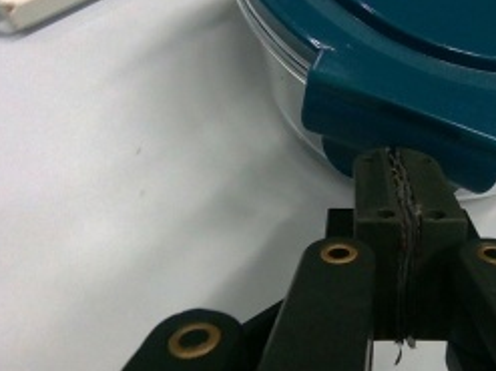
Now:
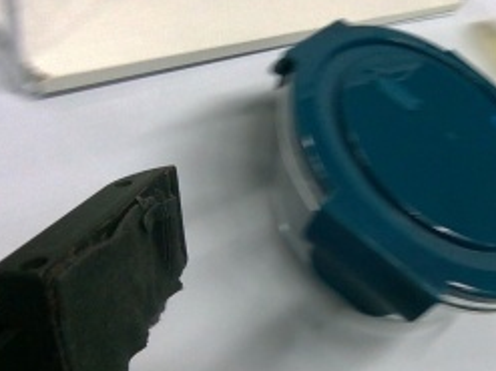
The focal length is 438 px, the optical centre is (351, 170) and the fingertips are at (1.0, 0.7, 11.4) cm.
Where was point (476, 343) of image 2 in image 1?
out of view
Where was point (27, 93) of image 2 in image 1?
[6, 35]
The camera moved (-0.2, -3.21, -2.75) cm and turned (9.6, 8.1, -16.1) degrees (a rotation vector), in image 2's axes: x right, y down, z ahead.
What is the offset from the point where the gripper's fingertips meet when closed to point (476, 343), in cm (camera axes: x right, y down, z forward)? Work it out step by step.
Match in image 1: out of view, so can't triangulate
Depth ≈ 22.0 cm
Right of the camera = (x - centre x) · depth / focal length = (476 - 351) · 22.0 / 438 = 6.3 cm
Down from the camera = (y - centre y) · depth / focal length = (343 - 170) · 22.0 / 438 = 8.7 cm
Offset = (right, down, depth) - fingertips = (6.3, 8.7, 22.0) - (1.0, 0.7, 11.4) = (5.3, 8.0, 10.6) cm
Is that point where the fingertips would close? no
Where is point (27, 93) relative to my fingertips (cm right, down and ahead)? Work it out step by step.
Match in image 1: (6, 35)
Lens distortion: small
With the camera's turn undone = (6, 35) rotated by (-9.6, -8.1, 16.1) degrees = (-35, -4)
Shift in y = -4 - 93 = -97 px
Pixels from centre = -4 - 170 = -174 px
Depth = (focal length · move down - pixels from centre · move ahead) / shift = (438 · (-3.21) - (-174) · (-2.75)) / (-97) = (-1405.98 - 478.5) / (-97) = -1884.48 / (-97) = 19.4 cm
Right of the camera ≈ -14.5 cm
Down from the camera ≈ -3.5 cm
Offset = (right, down, depth) - fingertips = (-14.5, -3.5, 19.4) - (1.0, 0.7, 11.4) = (-15.5, -4.2, 8.0) cm
Is that point where the fingertips would close? no
